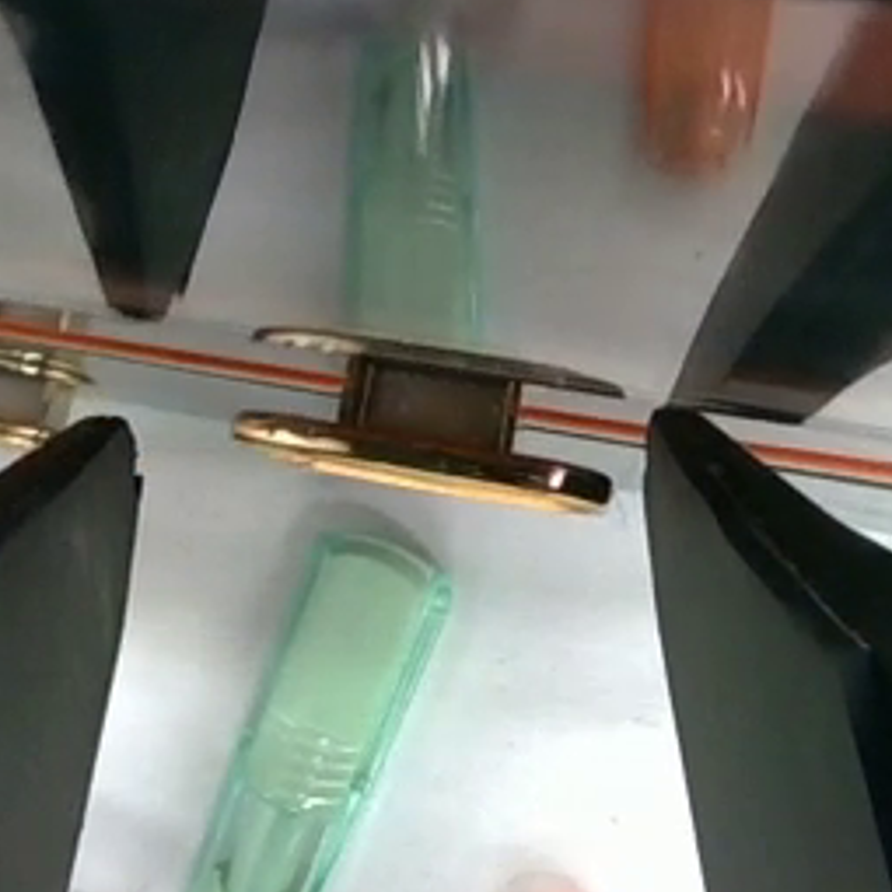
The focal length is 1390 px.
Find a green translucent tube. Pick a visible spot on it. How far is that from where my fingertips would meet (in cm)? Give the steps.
Where the fingertips would meet: at (388, 441), depth: about 14.9 cm
Green translucent tube: at (372, 599), depth: about 24.5 cm
Ahead = object depth - fingertip depth = 24.5 - 14.9 = 9.6 cm
Right of the fingertips: about -0.6 cm
Down from the fingertips: about 4.1 cm
Distance = sqrt(ahead^2 + right^2 + down^2) = sqrt(9.6^2 + (-0.6)^2 + 4.1^2) = 10.5 cm
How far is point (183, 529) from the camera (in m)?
0.265
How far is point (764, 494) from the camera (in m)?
0.113
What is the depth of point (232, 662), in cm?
25.8
